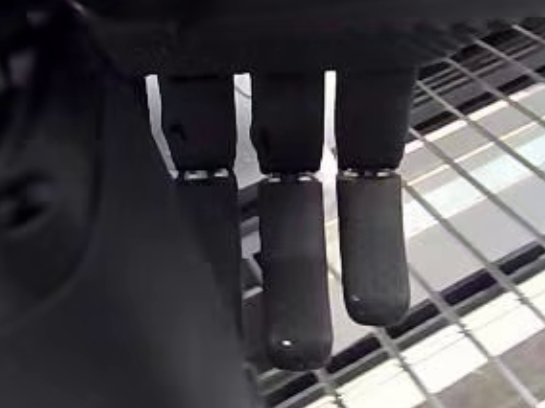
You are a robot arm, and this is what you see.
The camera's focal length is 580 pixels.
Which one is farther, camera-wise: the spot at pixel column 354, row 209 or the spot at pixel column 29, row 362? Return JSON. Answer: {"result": "spot at pixel column 354, row 209"}
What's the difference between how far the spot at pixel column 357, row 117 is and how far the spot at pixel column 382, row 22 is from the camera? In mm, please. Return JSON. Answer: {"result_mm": 66}
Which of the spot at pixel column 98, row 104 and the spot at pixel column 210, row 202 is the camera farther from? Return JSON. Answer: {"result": "spot at pixel column 210, row 202"}
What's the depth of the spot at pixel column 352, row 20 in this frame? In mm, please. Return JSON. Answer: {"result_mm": 71}
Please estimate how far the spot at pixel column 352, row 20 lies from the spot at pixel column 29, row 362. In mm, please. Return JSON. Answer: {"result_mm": 55}
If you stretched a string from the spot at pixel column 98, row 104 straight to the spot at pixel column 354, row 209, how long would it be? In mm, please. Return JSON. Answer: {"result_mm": 98}
